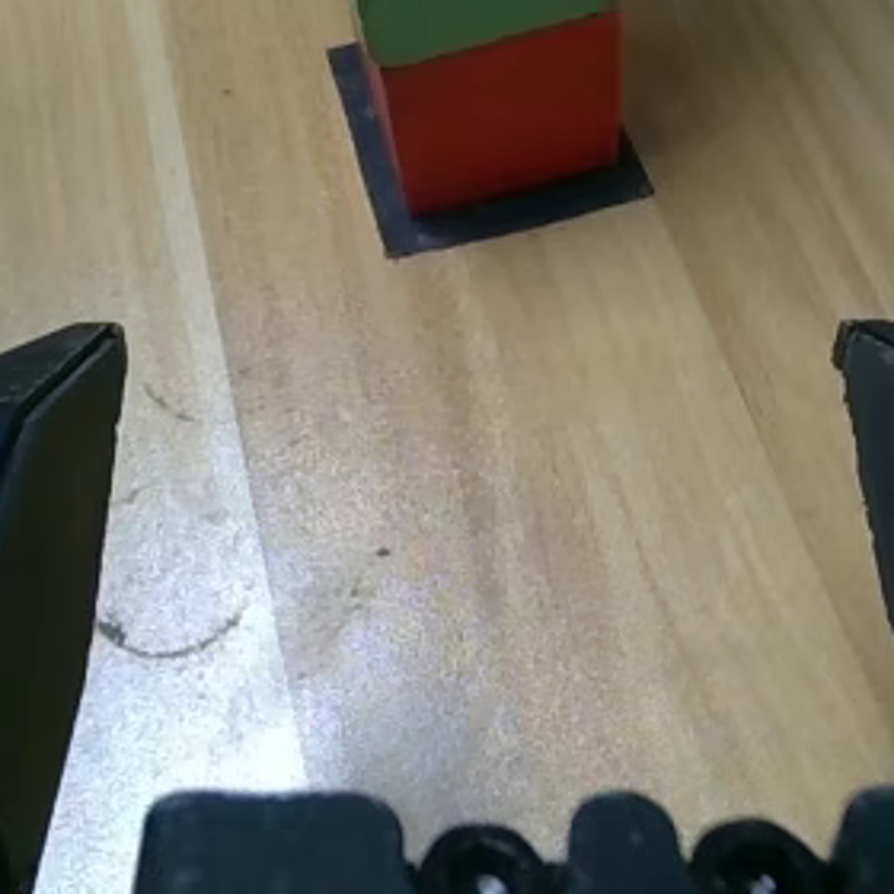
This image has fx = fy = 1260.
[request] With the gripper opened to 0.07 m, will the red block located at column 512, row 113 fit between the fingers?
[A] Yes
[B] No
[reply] A
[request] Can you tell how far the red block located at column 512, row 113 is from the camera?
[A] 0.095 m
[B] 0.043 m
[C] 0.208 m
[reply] C
